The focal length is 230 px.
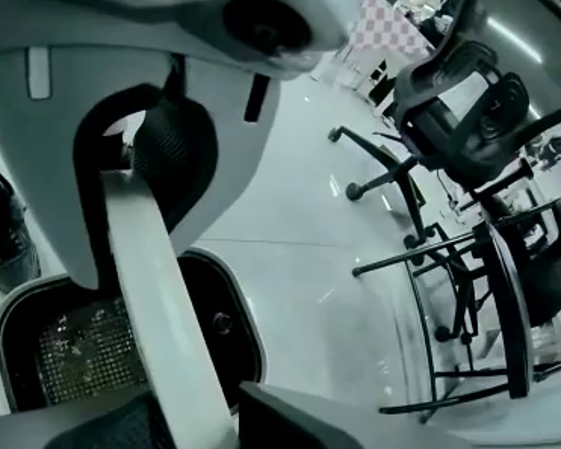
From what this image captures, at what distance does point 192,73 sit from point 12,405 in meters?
0.31

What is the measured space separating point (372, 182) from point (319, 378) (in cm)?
83.9

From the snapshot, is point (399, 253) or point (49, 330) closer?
point (49, 330)

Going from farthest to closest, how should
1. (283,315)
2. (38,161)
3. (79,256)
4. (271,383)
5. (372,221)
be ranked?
1. (372,221)
2. (283,315)
3. (271,383)
4. (79,256)
5. (38,161)

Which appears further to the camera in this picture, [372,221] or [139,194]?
[372,221]

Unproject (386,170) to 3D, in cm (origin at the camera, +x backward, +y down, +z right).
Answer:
(-143.2, -33.5, 64.6)

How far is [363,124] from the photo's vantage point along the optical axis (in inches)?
70.45

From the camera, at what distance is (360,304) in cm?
71.1

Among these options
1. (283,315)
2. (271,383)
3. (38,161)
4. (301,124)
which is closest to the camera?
(38,161)

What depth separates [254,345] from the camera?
0.23m

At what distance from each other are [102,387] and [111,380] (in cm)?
1.5

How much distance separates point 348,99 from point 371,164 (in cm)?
103.1

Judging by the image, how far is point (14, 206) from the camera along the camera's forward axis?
0.27m

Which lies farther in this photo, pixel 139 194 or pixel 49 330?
pixel 49 330

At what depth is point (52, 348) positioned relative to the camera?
0.502ft

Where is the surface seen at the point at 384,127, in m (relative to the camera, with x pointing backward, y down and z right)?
(-2.149, -0.898, 0.987)

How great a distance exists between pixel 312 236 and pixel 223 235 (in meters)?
0.30

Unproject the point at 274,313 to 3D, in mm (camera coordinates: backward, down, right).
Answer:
(-525, 211, -8)

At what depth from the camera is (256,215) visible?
65.9 cm

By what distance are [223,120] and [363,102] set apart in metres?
2.71

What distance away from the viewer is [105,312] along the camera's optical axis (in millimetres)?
212

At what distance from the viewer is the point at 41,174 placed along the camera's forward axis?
5.1 centimetres

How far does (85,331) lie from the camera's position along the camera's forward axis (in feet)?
0.61
